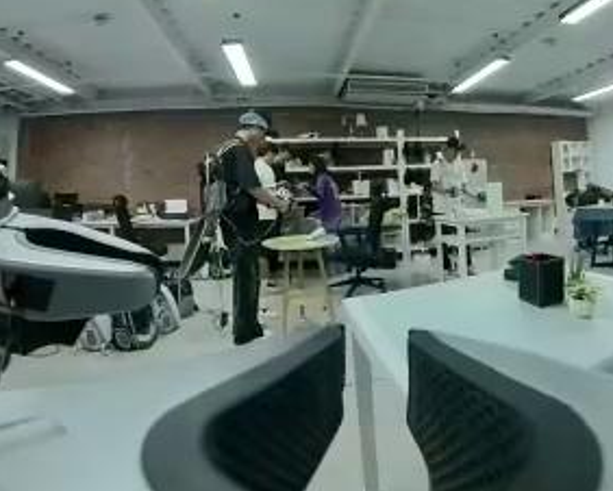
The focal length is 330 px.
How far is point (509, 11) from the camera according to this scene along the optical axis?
7.489 feet

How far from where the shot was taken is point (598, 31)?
7.329 ft

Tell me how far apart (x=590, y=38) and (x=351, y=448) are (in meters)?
4.604

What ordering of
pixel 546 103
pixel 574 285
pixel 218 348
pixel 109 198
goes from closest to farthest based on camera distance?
pixel 574 285, pixel 218 348, pixel 546 103, pixel 109 198

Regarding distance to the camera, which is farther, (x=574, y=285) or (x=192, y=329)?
(x=192, y=329)

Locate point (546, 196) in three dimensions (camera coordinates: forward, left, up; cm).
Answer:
(442.4, -390.1, 65.9)

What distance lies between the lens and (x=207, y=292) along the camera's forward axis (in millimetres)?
3790

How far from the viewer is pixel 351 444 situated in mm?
1427

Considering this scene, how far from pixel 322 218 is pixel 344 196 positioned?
2.645 feet

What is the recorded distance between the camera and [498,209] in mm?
2809

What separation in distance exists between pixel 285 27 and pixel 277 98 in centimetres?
168.2

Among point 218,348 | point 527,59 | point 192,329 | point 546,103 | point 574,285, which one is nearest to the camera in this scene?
point 574,285

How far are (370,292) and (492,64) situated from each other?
2.935m

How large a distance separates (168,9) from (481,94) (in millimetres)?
4407

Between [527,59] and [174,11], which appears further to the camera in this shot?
[527,59]

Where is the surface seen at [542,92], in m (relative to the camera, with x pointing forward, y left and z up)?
(3.773, -3.560, 2.238)

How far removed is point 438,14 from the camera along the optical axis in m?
2.524

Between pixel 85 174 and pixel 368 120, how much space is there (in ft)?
15.248

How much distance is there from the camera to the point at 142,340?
238.5 cm

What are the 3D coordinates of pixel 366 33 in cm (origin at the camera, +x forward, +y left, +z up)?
(270.4, -51.9, 204.1)

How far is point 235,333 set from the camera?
8.003 feet

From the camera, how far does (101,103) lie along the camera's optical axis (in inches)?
186.71

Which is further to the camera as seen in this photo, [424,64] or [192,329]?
[424,64]
